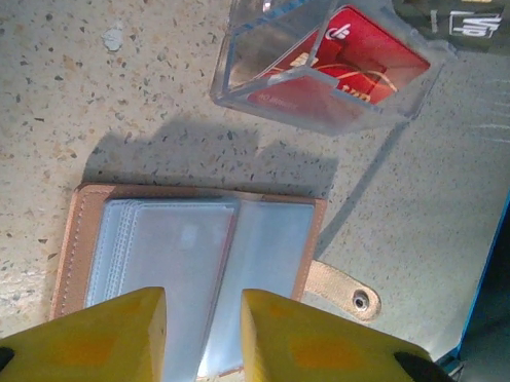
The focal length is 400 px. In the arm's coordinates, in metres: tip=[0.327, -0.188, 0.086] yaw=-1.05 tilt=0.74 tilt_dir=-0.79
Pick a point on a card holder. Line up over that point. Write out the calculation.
Card holder: at (178, 245)
Where the gripper would land: (77, 216)
Offset right in the image ~ 0.039 m
Offset up in the image ~ -0.024 m
Image right, in the arm's axes = (cos(yaw), sin(yaw)) = (cos(-1.05), sin(-1.05)) = (0.498, -0.867)
Image up, in the arm's axes = (-sin(yaw), cos(yaw)) = (0.867, 0.498)
Move = offset right * image right + offset up * image up = 0.039 * (0.498, -0.867) + (-0.024) * (0.867, 0.498) = (-0.001, -0.046) m
New position = tip + move = (0.327, -0.188) + (-0.001, -0.046) = (0.326, -0.234) m
Distance to move = sqrt((-0.001)**2 + (-0.046)**2) = 0.046 m
Lined up before the move (within 0.02 m)? 0.046 >= 0.02, so no
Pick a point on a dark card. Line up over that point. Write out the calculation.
Dark card: at (443, 14)
Where the gripper would land: (77, 216)
Offset right in the image ~ 0.118 m
Offset up in the image ~ 0.069 m
Image right, in the arm's axes = (cos(yaw), sin(yaw)) = (cos(-1.05), sin(-1.05)) = (0.498, -0.867)
Image up, in the arm's axes = (-sin(yaw), cos(yaw)) = (0.867, 0.498)
Move = offset right * image right + offset up * image up = 0.118 * (0.498, -0.867) + 0.069 * (0.867, 0.498) = (0.119, -0.068) m
New position = tip + move = (0.327, -0.188) + (0.119, -0.068) = (0.446, -0.256) m
Distance to move = sqrt(0.119**2 + (-0.068)**2) = 0.137 m
Lined up before the move (within 0.02 m)? 0.137 >= 0.02, so no
